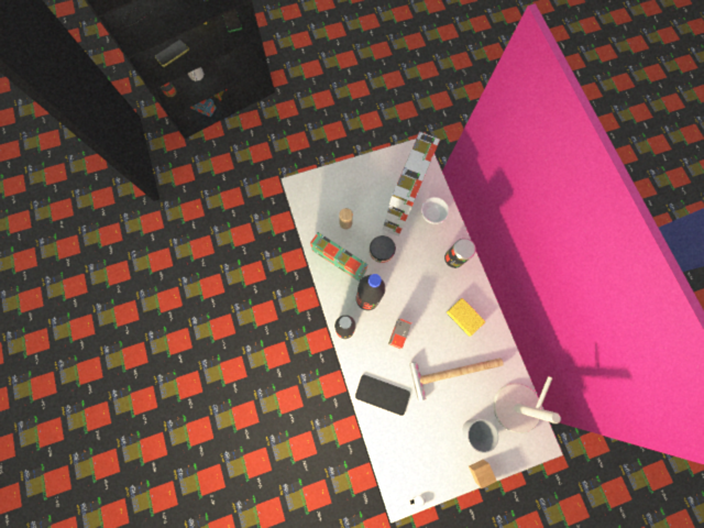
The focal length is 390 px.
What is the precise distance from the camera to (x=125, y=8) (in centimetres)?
167.1

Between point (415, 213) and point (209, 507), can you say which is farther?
point (209, 507)

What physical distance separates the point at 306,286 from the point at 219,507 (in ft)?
3.532

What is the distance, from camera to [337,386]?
74.65 inches

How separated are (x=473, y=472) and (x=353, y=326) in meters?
0.533

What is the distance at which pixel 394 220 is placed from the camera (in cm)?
118.3

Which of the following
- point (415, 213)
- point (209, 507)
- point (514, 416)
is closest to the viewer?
point (514, 416)

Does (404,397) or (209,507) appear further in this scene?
(209,507)

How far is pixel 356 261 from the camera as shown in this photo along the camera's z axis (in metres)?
1.173

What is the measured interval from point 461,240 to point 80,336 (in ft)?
6.174

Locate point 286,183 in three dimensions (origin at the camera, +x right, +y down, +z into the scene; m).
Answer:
(-0.223, -0.276, 1.333)

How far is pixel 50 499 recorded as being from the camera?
5.757 feet

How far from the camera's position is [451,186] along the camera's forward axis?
5.696 feet

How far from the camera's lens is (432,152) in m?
1.054

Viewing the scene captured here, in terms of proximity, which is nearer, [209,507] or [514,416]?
[514,416]

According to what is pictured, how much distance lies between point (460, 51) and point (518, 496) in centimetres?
244.0

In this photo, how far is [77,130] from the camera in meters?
1.469

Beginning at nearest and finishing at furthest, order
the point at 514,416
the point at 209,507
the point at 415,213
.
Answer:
the point at 514,416 → the point at 415,213 → the point at 209,507

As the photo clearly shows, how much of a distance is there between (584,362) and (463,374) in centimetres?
37.2

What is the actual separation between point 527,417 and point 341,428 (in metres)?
0.957

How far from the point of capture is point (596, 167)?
0.903 metres

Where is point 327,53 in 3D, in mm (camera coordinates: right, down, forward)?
(-149, -1271, 2357)

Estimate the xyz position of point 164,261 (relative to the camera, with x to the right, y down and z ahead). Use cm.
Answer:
(-97.4, -1.4, 202.9)
